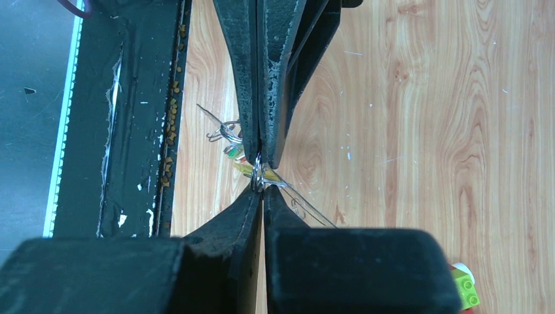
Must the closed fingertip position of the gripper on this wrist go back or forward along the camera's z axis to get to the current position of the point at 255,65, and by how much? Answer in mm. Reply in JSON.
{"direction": "back", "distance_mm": 60}

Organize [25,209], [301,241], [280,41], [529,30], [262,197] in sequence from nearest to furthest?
[301,241] < [280,41] < [262,197] < [25,209] < [529,30]

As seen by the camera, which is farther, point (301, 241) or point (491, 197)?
point (491, 197)

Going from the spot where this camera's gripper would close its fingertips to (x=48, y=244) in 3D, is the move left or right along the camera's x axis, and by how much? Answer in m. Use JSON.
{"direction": "left", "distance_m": 0.022}

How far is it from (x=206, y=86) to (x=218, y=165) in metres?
0.101

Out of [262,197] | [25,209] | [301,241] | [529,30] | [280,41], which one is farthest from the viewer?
[529,30]

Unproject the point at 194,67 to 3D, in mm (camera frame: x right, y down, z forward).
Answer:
(-102, -111, 355)

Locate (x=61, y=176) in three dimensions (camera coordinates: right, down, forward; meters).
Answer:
(-0.260, 0.026, 0.338)

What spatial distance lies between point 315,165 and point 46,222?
33.3 cm

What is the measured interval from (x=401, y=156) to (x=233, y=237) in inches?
12.61

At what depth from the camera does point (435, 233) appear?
0.340 metres

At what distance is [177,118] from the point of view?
1.154 feet

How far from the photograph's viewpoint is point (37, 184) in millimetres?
338

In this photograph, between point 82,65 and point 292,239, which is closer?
point 292,239

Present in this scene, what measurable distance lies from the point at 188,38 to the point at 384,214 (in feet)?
1.088

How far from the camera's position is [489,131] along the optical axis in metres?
0.352

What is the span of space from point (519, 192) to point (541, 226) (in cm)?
4.8

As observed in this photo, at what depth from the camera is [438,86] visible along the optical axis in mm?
356

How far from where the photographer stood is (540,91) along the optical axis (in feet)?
1.169

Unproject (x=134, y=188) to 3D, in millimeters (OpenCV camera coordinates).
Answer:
(-171, 41, 341)

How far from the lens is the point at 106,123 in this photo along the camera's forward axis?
1.128 ft

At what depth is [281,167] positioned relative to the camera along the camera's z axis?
0.345 m

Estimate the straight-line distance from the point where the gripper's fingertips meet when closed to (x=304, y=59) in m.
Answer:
0.068

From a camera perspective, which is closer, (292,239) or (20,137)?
(292,239)

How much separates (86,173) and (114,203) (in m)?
0.050

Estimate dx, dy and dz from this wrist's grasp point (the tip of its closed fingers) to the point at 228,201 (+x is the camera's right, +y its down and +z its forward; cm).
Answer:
(-5.0, 3.8, 19.2)

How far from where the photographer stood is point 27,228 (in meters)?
0.334
